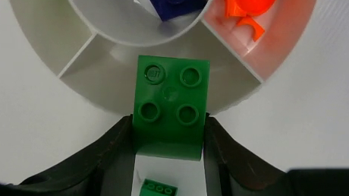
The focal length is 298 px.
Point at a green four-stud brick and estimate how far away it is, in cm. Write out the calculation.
Location: (171, 99)
Edges: (165, 157), (174, 57)
Apparent size = sqrt((174 - 165)^2 + (157 - 57)^2) = 100 px
True size ≈ 4.6 cm
Depth = focal length * true size / apparent size = 298 * 4.6 / 100 = 13.7 cm
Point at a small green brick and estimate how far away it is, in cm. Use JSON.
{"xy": [158, 194], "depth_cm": 25.8}
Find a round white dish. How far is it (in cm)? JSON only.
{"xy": [36, 47], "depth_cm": 15.2}
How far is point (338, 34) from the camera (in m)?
0.216
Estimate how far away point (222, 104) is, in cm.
14.8
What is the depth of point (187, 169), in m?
0.264
